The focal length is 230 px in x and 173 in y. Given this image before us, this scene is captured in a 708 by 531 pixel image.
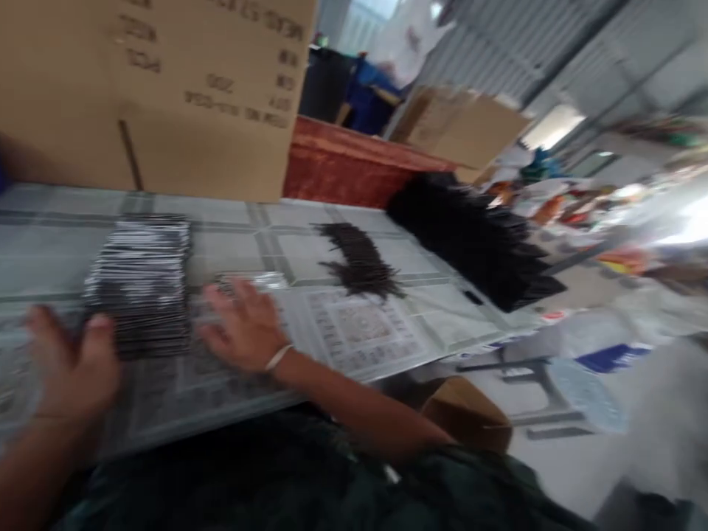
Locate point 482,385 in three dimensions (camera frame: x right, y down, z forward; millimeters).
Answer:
(789, 989, 1504)

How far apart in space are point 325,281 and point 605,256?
213.5 cm

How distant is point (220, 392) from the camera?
0.285 m

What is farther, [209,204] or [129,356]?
[209,204]

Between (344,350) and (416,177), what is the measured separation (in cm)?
78.4

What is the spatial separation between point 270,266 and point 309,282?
100mm

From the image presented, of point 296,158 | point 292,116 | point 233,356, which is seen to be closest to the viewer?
point 233,356

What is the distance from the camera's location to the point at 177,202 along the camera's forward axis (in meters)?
0.542

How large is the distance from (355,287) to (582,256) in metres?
0.678

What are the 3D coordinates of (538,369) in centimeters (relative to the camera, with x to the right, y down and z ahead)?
(78.9, 59.7, 107.0)

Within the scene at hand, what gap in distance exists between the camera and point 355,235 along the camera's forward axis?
71.5 centimetres

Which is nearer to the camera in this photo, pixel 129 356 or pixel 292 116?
pixel 129 356

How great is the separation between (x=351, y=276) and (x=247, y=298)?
0.959ft

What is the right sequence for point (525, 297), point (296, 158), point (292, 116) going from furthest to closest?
1. point (525, 297)
2. point (296, 158)
3. point (292, 116)

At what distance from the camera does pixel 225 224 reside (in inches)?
21.59

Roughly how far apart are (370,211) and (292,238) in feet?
1.374

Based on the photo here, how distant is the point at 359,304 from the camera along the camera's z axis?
0.510 meters

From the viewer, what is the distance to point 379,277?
601 mm

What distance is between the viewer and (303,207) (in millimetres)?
800

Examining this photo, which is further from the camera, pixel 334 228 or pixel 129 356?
pixel 334 228

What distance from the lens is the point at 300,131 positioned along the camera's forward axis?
0.607m

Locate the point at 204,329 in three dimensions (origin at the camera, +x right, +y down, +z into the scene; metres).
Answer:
(-0.192, 0.109, 0.282)

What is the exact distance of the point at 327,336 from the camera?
41.4 centimetres
